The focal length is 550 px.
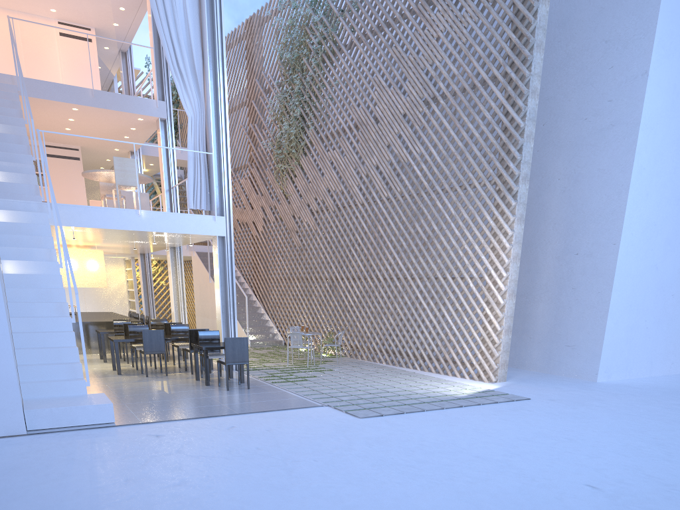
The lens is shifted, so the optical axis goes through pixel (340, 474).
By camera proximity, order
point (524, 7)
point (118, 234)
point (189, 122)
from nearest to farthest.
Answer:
point (524, 7), point (189, 122), point (118, 234)

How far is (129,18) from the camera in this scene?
6375mm

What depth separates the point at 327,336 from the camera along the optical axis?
674cm

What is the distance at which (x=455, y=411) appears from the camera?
382 cm

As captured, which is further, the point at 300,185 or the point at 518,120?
the point at 300,185

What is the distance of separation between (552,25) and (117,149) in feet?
18.5

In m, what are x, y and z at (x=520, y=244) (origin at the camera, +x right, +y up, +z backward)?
(1.56, 1.99, -4.72)

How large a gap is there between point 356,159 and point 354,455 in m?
4.57

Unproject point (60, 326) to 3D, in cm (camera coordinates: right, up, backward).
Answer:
(-190, 101, -371)

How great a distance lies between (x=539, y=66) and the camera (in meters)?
4.29

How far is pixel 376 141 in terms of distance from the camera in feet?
18.4

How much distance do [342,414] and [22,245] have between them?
8.87ft

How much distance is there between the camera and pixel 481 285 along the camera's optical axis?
4.88 metres

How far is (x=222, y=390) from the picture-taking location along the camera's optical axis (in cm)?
437

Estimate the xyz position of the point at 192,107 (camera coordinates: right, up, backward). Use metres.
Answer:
(-1.26, 3.16, -4.70)

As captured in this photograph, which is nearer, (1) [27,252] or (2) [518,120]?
(1) [27,252]

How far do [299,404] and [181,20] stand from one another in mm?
3459

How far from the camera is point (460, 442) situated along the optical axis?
3039 millimetres

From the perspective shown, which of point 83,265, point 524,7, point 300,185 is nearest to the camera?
point 524,7

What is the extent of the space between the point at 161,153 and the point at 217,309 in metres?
2.43

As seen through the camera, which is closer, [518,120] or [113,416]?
[113,416]

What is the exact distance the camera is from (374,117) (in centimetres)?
568

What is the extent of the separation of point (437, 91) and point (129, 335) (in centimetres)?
364
